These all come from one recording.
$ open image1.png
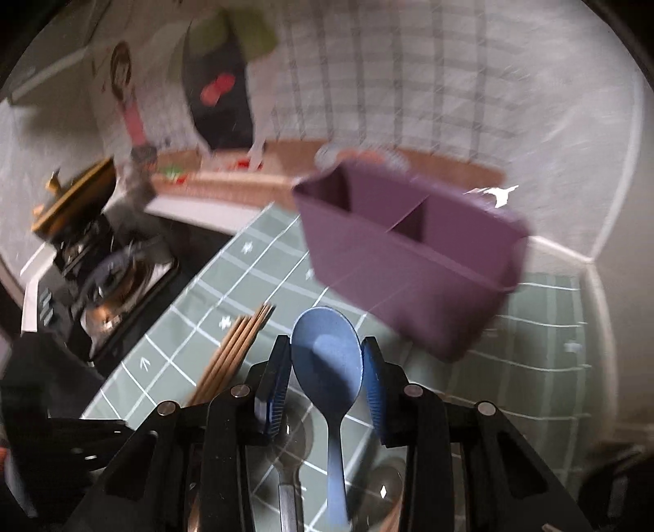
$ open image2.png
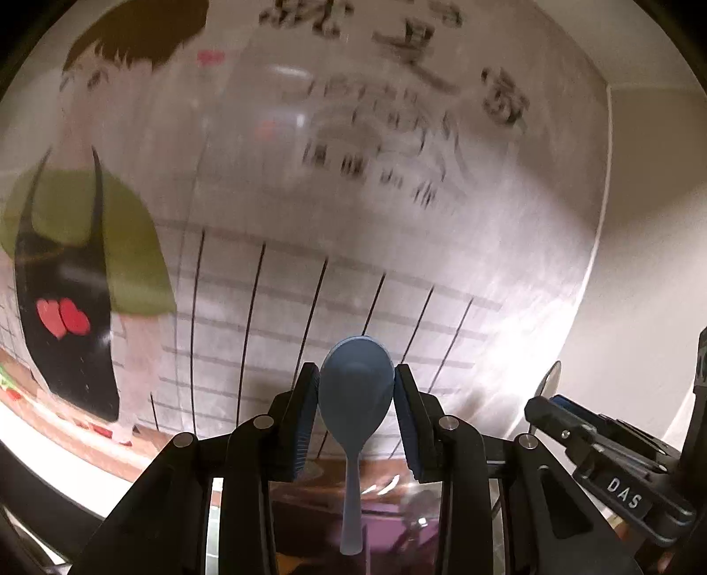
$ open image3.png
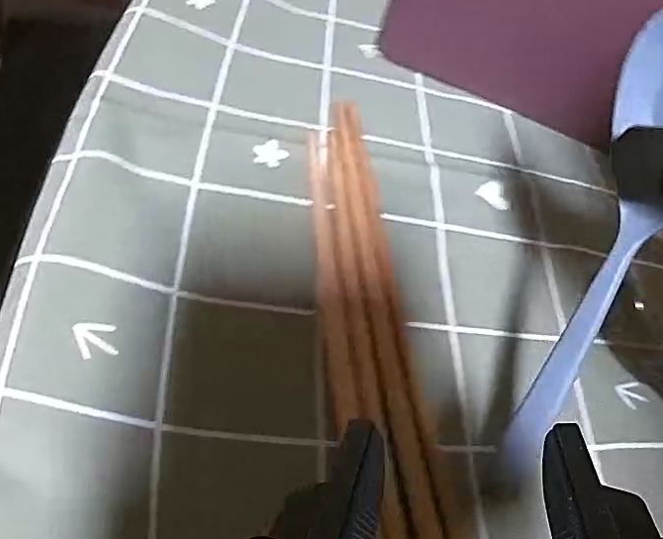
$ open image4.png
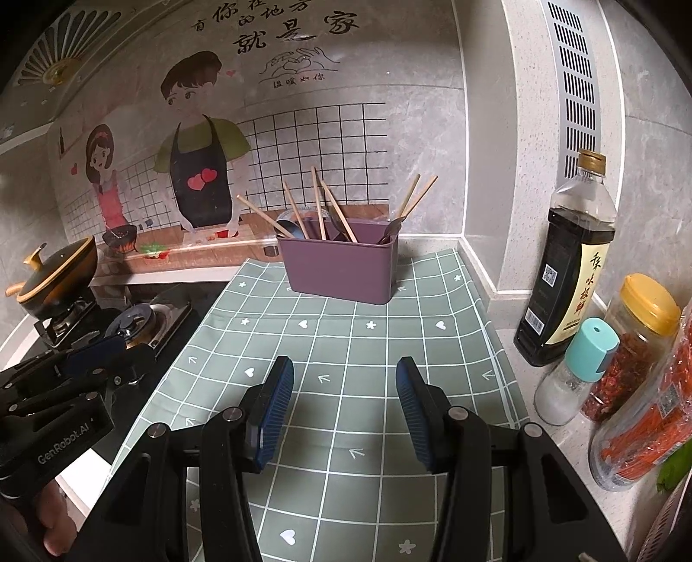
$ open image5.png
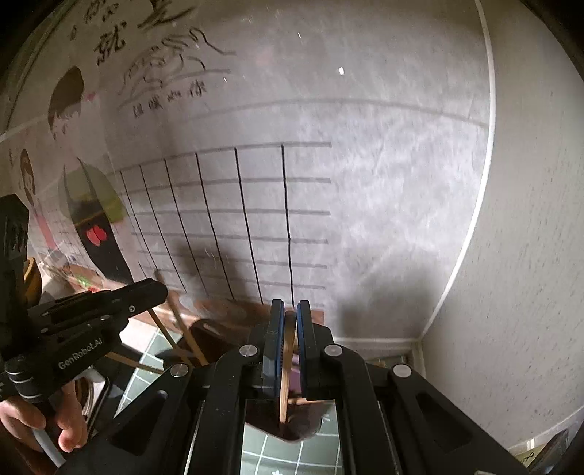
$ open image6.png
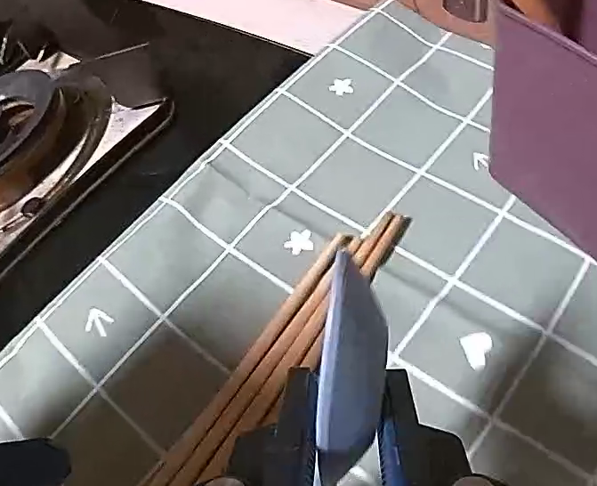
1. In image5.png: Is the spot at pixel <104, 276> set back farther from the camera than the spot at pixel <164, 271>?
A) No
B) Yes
B) Yes
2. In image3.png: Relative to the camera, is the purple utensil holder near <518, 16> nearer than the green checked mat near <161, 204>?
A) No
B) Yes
A) No
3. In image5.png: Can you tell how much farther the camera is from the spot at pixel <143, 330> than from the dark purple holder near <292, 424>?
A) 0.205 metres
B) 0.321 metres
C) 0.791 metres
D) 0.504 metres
A) 0.205 metres
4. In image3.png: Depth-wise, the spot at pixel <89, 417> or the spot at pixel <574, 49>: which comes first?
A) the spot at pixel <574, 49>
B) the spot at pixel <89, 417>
B) the spot at pixel <89, 417>
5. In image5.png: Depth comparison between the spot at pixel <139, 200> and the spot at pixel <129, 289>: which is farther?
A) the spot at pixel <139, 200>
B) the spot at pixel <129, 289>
A) the spot at pixel <139, 200>
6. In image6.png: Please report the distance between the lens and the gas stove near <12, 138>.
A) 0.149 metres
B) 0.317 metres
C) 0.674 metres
B) 0.317 metres
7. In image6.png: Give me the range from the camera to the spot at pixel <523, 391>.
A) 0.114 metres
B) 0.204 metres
B) 0.204 metres
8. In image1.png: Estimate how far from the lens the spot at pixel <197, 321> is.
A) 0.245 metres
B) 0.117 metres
A) 0.245 metres
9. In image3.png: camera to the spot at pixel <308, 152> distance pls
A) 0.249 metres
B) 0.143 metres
A) 0.249 metres
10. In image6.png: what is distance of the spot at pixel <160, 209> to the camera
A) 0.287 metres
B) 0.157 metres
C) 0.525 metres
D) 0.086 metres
A) 0.287 metres
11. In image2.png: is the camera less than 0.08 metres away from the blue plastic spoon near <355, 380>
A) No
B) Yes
A) No
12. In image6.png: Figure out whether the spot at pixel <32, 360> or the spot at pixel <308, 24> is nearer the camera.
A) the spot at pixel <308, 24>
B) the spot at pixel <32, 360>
B) the spot at pixel <32, 360>
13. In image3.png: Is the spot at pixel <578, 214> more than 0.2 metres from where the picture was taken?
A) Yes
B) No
A) Yes
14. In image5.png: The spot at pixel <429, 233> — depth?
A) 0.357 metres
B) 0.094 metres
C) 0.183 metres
C) 0.183 metres
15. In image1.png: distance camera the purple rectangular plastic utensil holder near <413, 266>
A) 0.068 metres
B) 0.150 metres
B) 0.150 metres
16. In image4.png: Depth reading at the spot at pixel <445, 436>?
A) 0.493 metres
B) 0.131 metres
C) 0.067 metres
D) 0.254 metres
C) 0.067 metres
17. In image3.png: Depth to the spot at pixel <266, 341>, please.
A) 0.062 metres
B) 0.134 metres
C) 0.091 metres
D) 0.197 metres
D) 0.197 metres
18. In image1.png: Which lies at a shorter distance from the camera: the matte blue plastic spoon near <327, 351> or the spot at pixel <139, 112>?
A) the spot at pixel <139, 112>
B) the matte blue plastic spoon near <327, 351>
B) the matte blue plastic spoon near <327, 351>
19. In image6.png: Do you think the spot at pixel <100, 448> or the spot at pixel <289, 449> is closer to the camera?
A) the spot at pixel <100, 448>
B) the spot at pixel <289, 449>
B) the spot at pixel <289, 449>
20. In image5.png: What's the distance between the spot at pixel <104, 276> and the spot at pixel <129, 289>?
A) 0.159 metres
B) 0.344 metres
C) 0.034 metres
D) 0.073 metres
B) 0.344 metres
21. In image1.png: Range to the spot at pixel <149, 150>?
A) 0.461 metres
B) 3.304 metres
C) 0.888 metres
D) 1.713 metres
A) 0.461 metres
